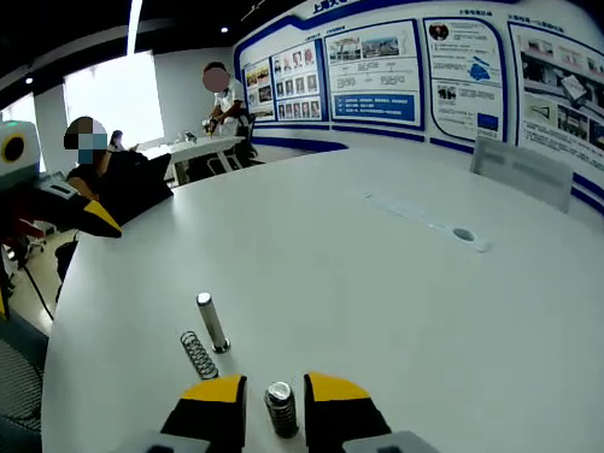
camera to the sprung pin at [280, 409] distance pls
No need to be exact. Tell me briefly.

About 10cm.

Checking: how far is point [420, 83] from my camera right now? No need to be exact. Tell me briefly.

Approximately 178cm.

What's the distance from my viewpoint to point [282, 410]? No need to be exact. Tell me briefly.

It's about 10cm away.

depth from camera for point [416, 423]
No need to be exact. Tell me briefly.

Somewhere near 12cm.

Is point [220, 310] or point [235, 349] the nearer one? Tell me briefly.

Point [235, 349], it seems.

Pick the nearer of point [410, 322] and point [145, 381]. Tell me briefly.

Point [145, 381] is closest.

